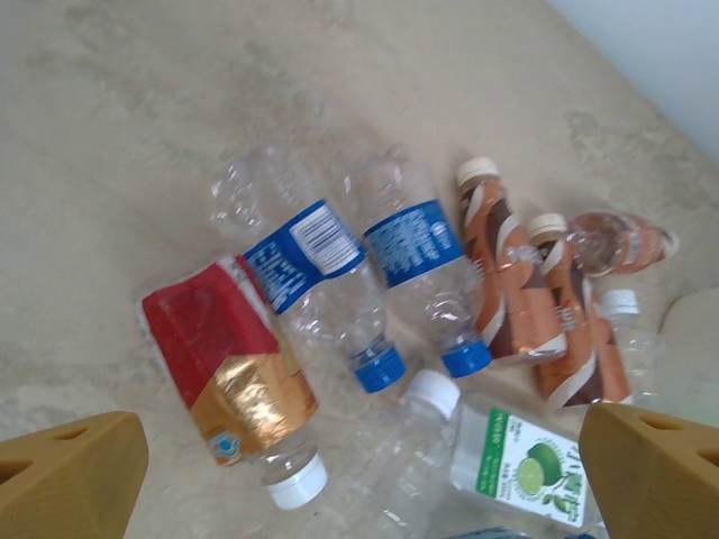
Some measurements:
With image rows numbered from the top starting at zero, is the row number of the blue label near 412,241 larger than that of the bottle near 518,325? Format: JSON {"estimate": "no"}
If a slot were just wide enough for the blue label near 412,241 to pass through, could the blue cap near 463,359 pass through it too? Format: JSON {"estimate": "yes"}
